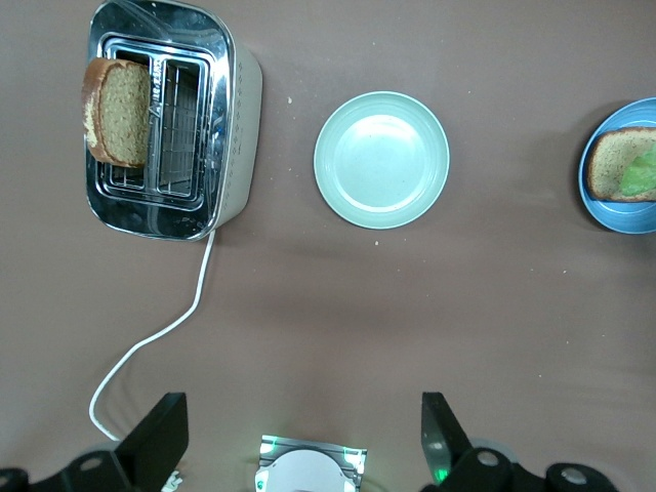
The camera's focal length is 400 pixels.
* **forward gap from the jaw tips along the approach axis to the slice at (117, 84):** 24.0 centimetres
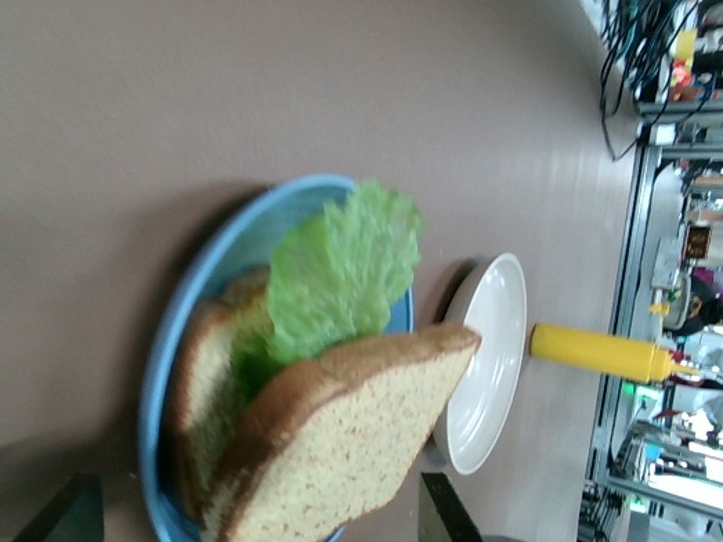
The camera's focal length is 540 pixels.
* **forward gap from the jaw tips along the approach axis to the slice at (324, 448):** 3.8 centimetres
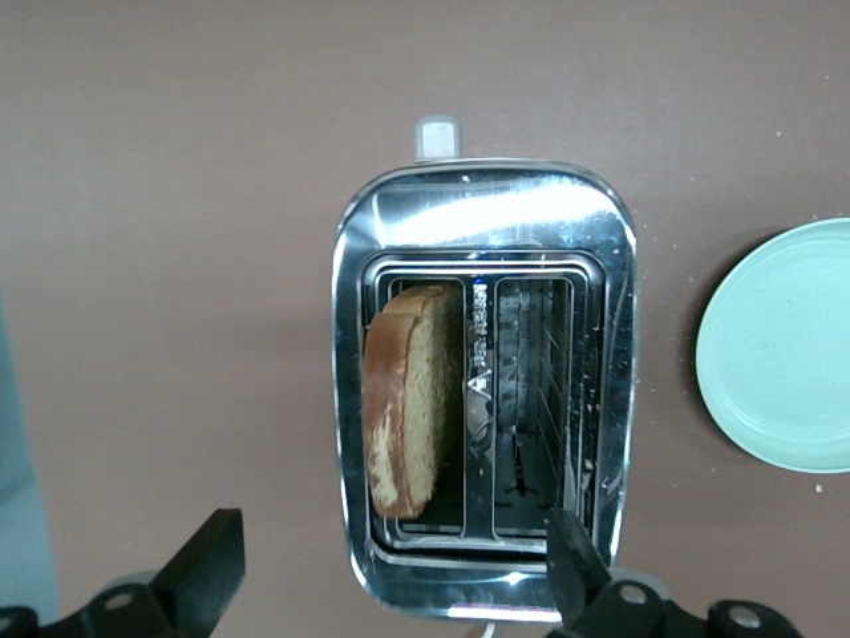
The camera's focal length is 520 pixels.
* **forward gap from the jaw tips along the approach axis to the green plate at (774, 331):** 24.3 centimetres
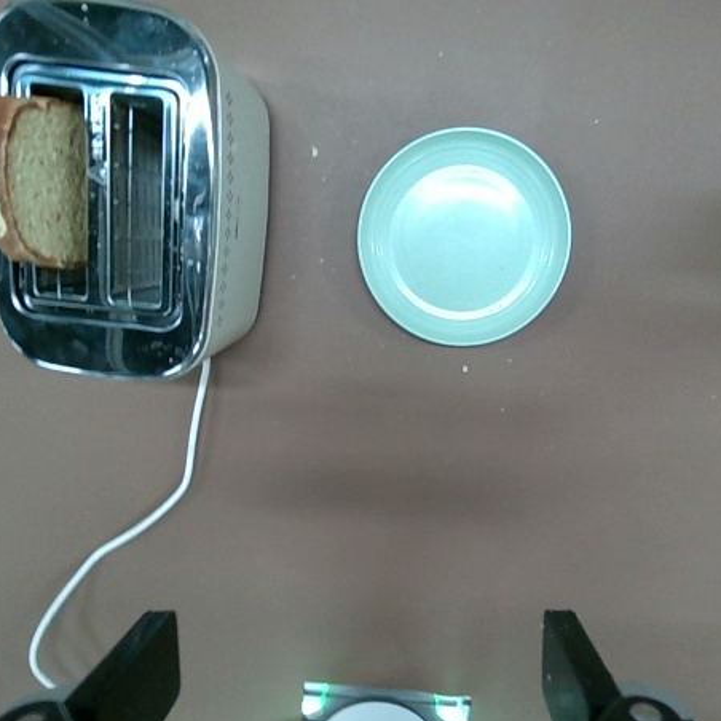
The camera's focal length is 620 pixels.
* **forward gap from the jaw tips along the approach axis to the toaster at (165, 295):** 27.5 centimetres
